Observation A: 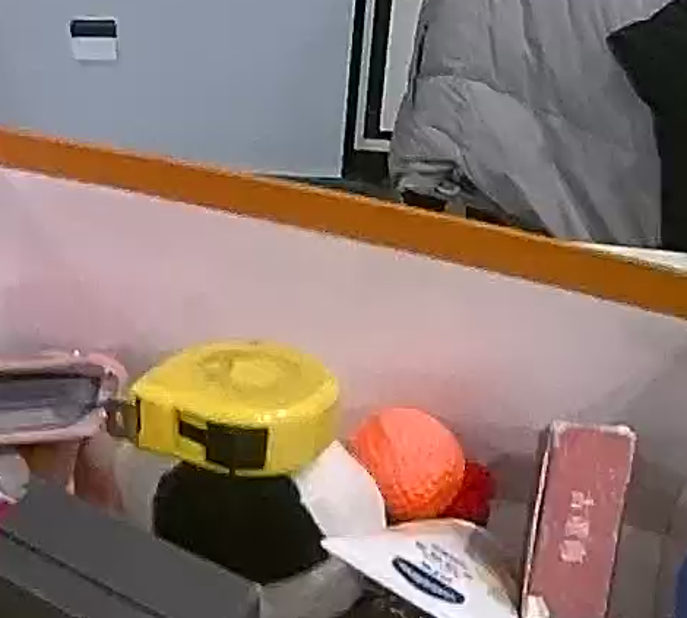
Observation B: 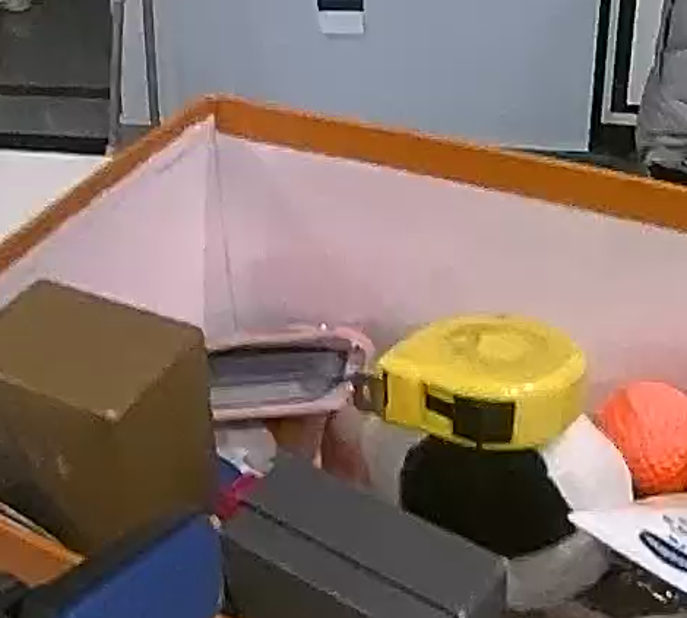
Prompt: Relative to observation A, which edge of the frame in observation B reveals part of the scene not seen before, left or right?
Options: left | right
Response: left

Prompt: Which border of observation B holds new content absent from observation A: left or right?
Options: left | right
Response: left

